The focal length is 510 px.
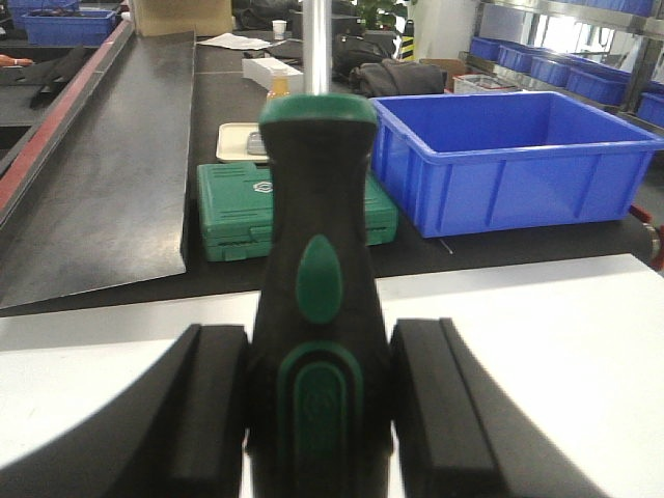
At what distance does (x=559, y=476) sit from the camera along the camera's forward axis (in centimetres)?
6.8

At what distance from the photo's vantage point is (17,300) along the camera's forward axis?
2.383ft

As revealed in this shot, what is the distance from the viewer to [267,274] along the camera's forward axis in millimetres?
111

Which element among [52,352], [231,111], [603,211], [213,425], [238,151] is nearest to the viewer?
[213,425]

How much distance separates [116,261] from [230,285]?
18.1 centimetres

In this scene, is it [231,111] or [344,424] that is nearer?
[344,424]

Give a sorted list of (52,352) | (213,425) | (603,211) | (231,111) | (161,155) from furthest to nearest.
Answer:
1. (231,111)
2. (161,155)
3. (603,211)
4. (52,352)
5. (213,425)

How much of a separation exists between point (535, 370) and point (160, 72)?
5.309ft

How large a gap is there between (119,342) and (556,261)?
77.5 cm

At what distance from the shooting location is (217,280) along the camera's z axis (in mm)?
853

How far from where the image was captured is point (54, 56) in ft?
8.040

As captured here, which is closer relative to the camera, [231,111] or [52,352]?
[52,352]

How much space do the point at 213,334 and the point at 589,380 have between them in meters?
0.747

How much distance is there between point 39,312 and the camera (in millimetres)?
795

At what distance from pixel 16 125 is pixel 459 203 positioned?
1326mm

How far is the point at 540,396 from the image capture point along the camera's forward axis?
68.6cm

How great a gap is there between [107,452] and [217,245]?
78.0 centimetres

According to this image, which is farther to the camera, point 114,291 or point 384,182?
point 384,182

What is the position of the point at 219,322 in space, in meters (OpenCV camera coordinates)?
(-0.149, 0.139, 0.752)

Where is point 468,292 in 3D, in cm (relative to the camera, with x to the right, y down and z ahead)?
(25.3, 11.1, 87.8)

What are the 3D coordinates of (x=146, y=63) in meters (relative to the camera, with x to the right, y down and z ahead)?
(-0.663, -0.624, 1.962)

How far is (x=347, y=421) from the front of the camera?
3.96 inches

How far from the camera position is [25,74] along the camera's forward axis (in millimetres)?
2013
